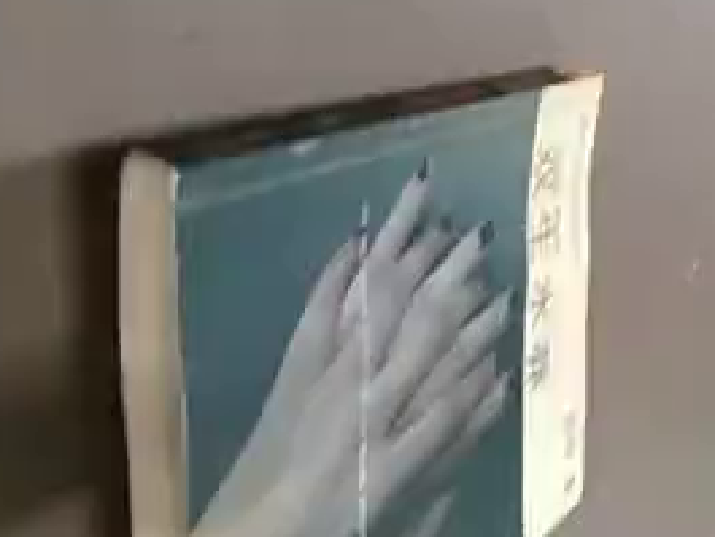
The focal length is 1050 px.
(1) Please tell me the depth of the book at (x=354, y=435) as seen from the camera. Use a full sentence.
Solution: From where the picture was taken, the book at (x=354, y=435) is about 10.4 inches away.
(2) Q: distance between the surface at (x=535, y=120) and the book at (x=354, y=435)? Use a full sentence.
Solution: The actual distance between the surface at (x=535, y=120) and the book at (x=354, y=435) is close to 4.6 inches.
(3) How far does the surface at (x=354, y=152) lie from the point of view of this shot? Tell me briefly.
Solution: The surface at (x=354, y=152) sits 9.5 inches from the camera.
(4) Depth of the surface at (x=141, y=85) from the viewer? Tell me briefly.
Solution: The surface at (x=141, y=85) is at a depth of 9.1 inches.
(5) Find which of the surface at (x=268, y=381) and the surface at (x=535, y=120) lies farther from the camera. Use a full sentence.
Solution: Checking the surface at (x=268, y=381) against the surface at (x=535, y=120), the farther from the camera turns out to be the surface at (x=535, y=120).
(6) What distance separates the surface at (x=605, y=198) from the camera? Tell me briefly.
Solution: The depth of the surface at (x=605, y=198) is 16.3 inches.
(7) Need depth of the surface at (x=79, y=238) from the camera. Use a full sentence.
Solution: The range from the camera to the surface at (x=79, y=238) is 9.0 inches.
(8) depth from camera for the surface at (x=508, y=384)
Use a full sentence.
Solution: In this image, the depth of the surface at (x=508, y=384) is roughly 13.3 inches.
